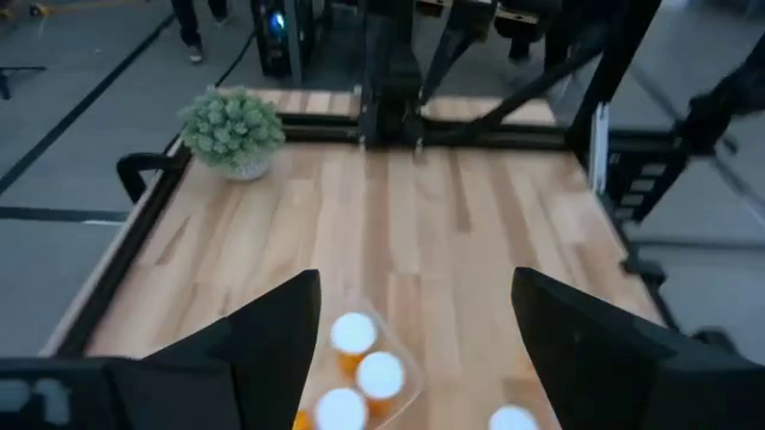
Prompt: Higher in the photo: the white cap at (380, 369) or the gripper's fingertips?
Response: In the photo, the gripper's fingertips appear higher than the white cap at (380, 369).

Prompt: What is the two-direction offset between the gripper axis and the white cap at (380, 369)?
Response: Shift 1.6 cm to the left and 21.4 cm down.

